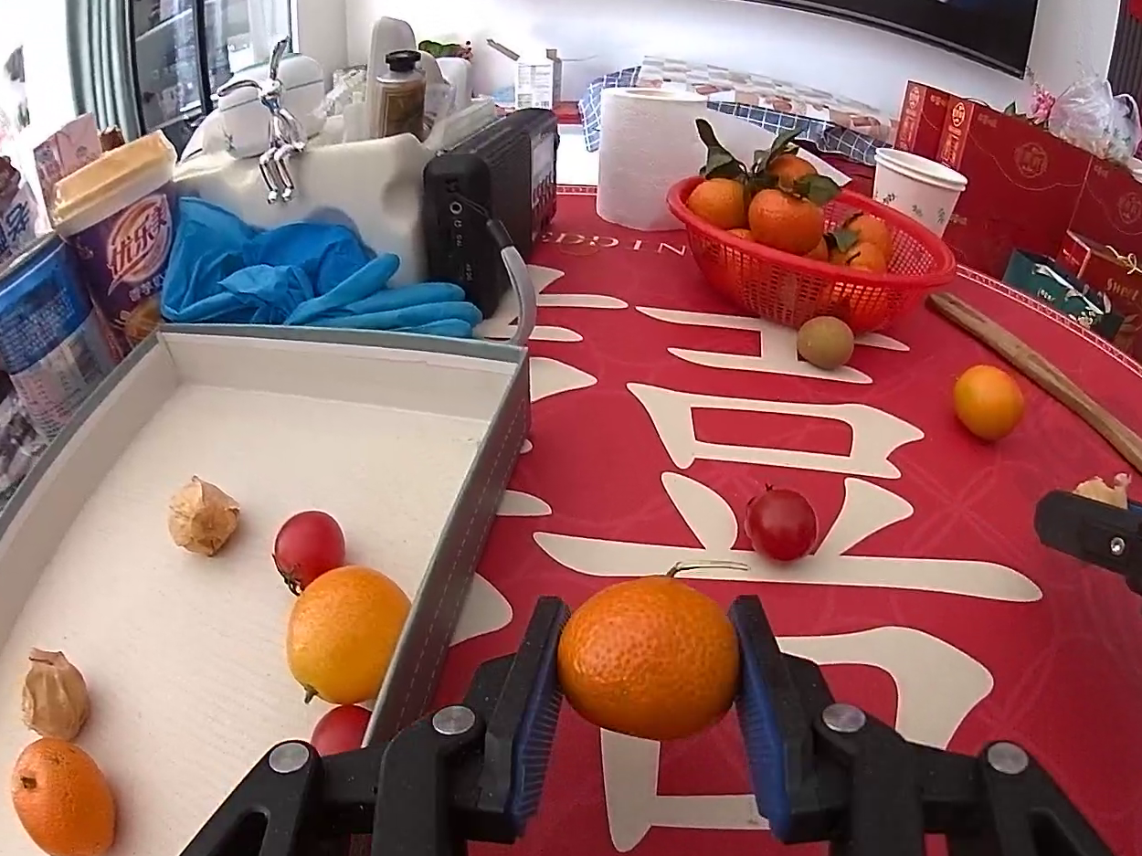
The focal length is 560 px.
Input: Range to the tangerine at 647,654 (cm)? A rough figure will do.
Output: 9
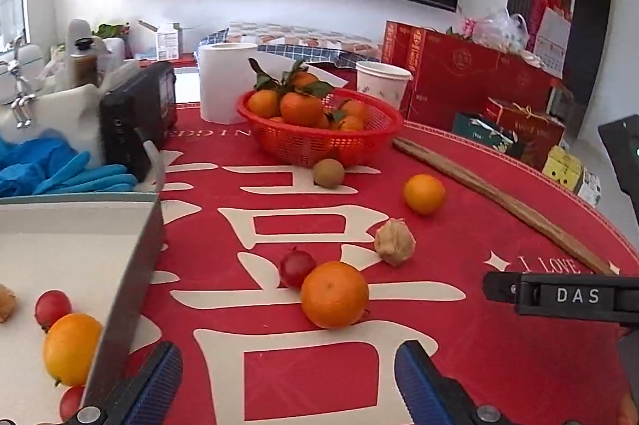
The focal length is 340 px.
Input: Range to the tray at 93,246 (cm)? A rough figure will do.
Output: 21
